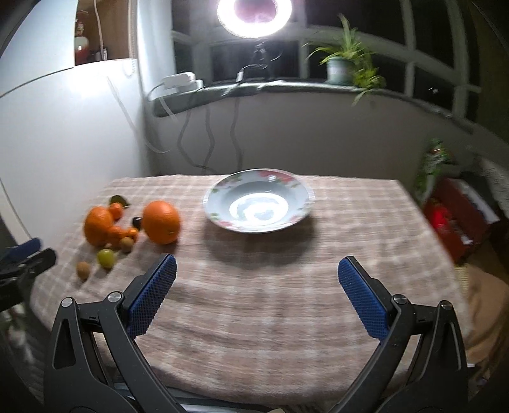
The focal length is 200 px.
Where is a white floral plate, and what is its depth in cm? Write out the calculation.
Location: (253, 201)
Edge pixels: (203, 201), (313, 201)
Size in pixels = 313 - 203 = 110 px
Physical size: about 17.9 cm
Distance from the camera = focal length * physical size / size in pixels = 200 * 17.9 / 110 = 32.5 cm
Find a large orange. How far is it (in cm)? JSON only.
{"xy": [161, 220], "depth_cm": 25.8}
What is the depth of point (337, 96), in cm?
55.1
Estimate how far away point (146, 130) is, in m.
0.68
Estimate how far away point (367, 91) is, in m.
0.44
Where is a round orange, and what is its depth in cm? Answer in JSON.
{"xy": [115, 233], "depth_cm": 27.2}
